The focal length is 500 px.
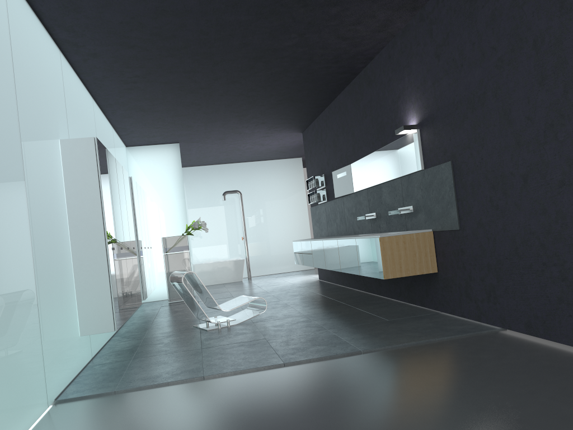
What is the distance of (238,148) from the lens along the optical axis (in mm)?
13879

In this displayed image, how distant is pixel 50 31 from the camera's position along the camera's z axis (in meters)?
5.57

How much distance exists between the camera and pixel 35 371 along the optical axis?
398cm

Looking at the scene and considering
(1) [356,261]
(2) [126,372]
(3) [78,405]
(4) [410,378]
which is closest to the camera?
(4) [410,378]

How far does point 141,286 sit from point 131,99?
10.6 ft

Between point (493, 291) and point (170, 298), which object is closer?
point (493, 291)

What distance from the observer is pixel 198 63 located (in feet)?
23.2

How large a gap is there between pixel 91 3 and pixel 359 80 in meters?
4.64

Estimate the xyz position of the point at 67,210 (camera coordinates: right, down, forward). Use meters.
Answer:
(-2.44, -0.17, 5.55)

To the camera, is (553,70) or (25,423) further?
(553,70)

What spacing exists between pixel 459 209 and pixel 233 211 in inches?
438

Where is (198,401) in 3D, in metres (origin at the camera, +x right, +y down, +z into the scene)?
(-0.70, 1.40, 3.94)

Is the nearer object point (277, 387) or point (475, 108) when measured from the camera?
point (277, 387)

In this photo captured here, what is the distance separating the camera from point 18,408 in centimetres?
355

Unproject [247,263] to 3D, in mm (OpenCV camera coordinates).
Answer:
(-1211, 1188, 15454)

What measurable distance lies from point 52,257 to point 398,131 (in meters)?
4.47

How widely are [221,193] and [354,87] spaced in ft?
27.3

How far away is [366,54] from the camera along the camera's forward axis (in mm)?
7473

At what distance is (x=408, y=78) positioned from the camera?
6606 mm

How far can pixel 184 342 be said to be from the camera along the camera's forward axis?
249 inches

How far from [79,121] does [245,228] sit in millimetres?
8979

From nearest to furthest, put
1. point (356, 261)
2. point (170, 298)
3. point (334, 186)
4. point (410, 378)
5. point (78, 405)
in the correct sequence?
point (410, 378) < point (78, 405) < point (356, 261) < point (334, 186) < point (170, 298)

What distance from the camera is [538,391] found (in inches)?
132
